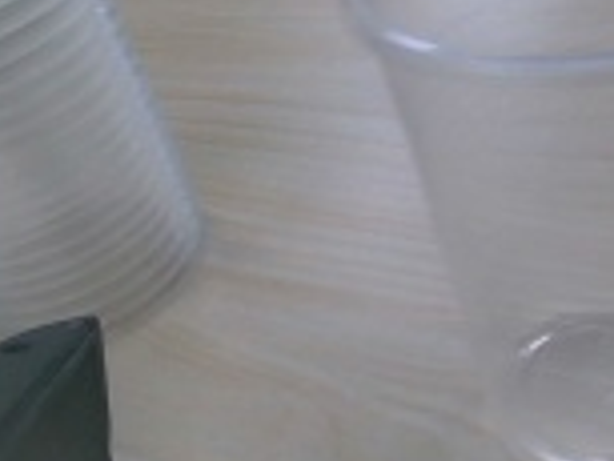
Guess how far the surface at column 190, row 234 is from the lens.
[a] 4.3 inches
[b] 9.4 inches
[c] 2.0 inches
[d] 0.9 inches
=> [b] 9.4 inches
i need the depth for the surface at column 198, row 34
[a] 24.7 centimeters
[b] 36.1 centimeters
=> [b] 36.1 centimeters
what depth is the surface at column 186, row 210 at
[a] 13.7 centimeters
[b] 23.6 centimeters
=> [b] 23.6 centimeters
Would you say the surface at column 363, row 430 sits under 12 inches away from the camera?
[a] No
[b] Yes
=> [b] Yes
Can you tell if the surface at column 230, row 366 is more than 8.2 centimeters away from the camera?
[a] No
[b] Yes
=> [b] Yes
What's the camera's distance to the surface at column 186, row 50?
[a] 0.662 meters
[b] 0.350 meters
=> [b] 0.350 meters
